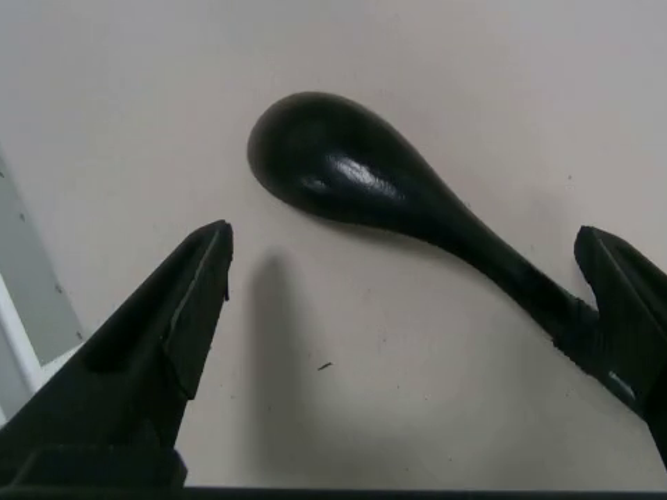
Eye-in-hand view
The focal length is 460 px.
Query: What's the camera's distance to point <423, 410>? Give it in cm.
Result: 15.0 cm
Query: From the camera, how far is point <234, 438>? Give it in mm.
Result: 150 mm
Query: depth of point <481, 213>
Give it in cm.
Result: 16.8 cm
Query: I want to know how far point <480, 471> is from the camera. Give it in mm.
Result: 145 mm
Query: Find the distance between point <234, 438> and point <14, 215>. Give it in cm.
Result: 11.2 cm
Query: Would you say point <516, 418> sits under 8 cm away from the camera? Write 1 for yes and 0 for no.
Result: 0
